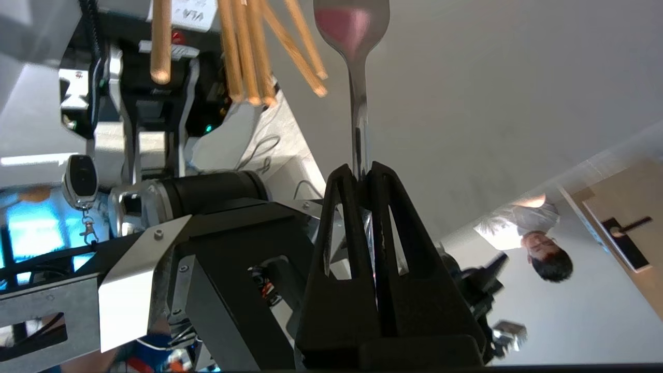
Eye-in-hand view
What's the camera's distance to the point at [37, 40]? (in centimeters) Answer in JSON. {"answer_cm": 51.8}
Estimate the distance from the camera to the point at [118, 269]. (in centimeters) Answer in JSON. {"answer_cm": 34.8}
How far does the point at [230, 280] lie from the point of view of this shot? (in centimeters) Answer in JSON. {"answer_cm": 38.3}
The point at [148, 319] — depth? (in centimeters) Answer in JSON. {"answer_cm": 41.8}
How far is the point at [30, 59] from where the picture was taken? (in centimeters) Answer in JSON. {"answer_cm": 53.8}
